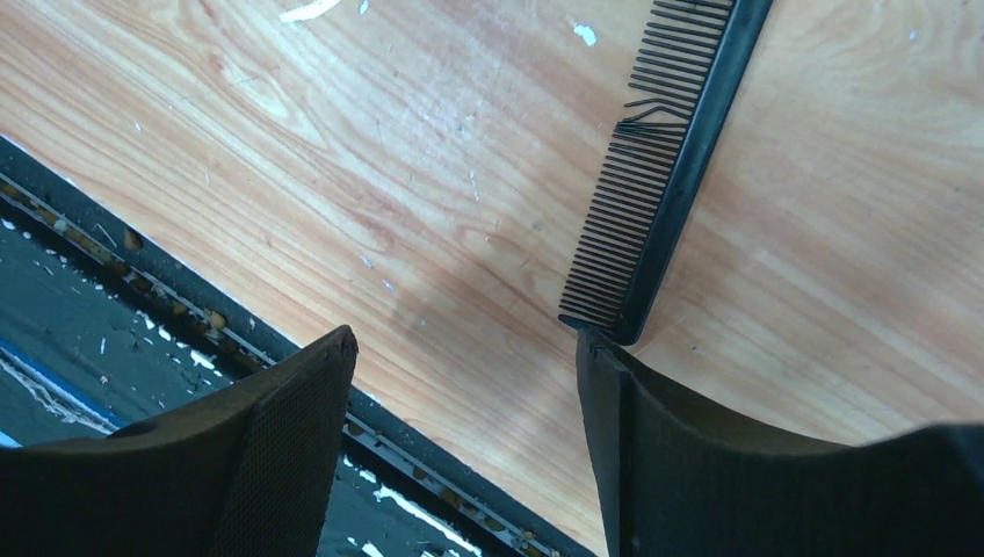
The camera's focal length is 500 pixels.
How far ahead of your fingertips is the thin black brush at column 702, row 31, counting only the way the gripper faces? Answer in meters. I'd say 0.039 meters.
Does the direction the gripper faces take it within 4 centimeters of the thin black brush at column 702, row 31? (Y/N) N
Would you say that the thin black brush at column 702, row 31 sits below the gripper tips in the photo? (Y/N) N.
